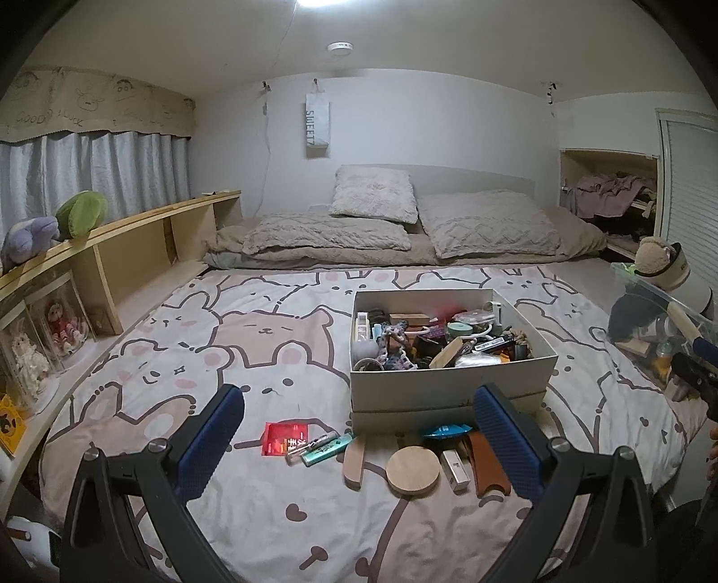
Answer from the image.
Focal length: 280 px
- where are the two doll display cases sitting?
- on the wooden shelf left of the bed
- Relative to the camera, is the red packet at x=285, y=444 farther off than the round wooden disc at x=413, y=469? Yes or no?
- yes
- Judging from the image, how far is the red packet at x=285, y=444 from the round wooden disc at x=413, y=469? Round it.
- 0.18 m
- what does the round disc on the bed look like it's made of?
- It looks like it's made of light wood.
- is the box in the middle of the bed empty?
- No, it's full of assorted small items.
